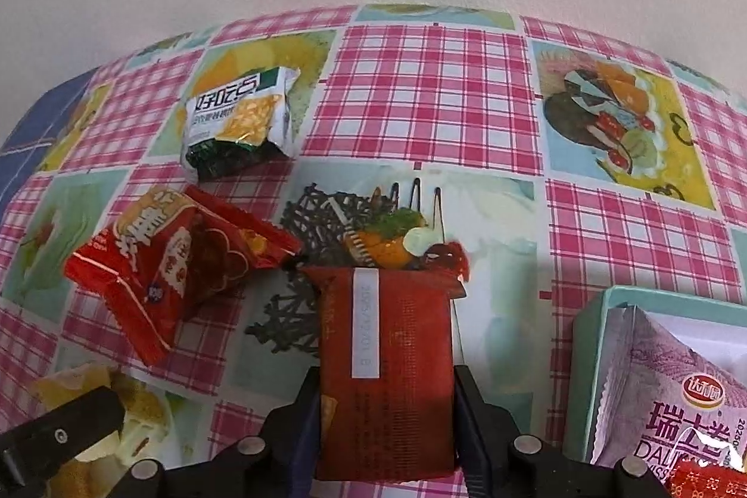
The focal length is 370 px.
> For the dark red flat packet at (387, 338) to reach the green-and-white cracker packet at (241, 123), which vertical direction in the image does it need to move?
Up.
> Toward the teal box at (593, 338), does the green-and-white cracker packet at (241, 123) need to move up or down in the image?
Down.
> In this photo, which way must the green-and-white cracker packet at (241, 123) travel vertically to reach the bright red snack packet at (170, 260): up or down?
Down.
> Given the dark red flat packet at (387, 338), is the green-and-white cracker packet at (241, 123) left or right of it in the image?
Left.
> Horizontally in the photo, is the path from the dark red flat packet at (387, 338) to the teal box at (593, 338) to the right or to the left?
Right.
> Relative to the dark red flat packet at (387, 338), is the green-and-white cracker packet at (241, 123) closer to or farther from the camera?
Farther.
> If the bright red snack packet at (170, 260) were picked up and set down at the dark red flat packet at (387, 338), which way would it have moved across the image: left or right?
Right.
